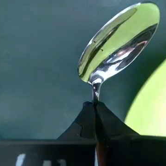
**How far apart are the spoon at (120, 39) and the point at (62, 93) in real space, point to point?**
Approximately 8.4 centimeters

**quick q: the spoon at (120, 39) under 4.4 centimeters from the cam?**
No

**Estimate the distance from the camera to the point at (43, 55).**
Approximately 14.6 centimeters

**The point at (42, 84) or the point at (149, 85), which one's closer?**
The point at (149, 85)

**which is nearer, the point at (54, 25) or the point at (58, 105)**
The point at (54, 25)

**How far does the point at (62, 93) lie from the point of view of this shot?**
Approximately 15.5 centimeters

